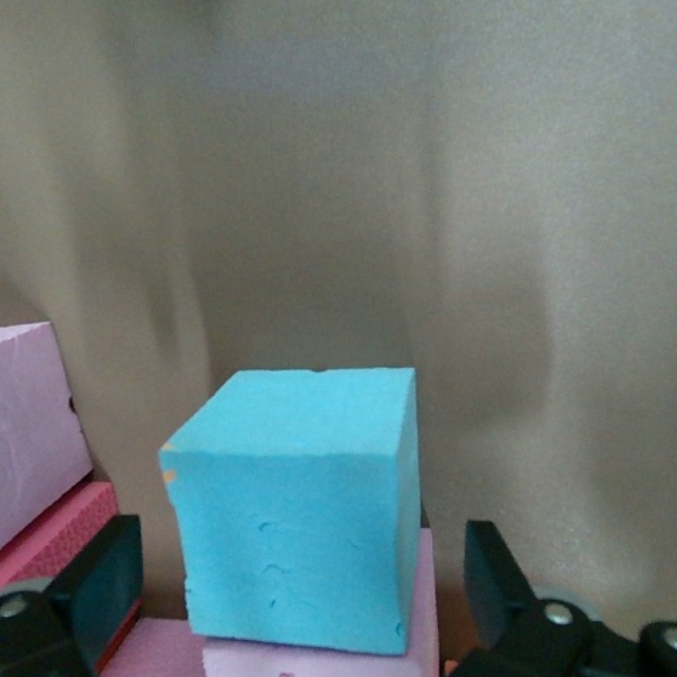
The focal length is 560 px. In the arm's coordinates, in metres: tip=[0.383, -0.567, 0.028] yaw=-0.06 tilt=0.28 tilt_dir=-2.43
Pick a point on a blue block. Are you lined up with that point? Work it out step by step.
Blue block: pixel (299, 514)
Where the gripper would land: (304, 549)
Gap right in the image ≈ 0.005 m
Gap up in the image ≈ 0.026 m
Image right, in the arm's axes = (cos(yaw), sin(yaw)) = (cos(-0.06), sin(-0.06)) = (0.998, -0.060)
Image up, in the arm's axes = (-sin(yaw), cos(yaw)) = (0.060, 0.998)
Move = gap right × image right + gap up × image up = 0.005 × (0.998, -0.060) + 0.026 × (0.060, 0.998) = (0.007, 0.026) m
New position = tip + move = (0.383, -0.567) + (0.007, 0.026) = (0.390, -0.541) m
Distance to move = √(0.007² + 0.026²) = 0.027 m
Lined up (within 0.02 m)? 0.027 ≥ 0.02, so no
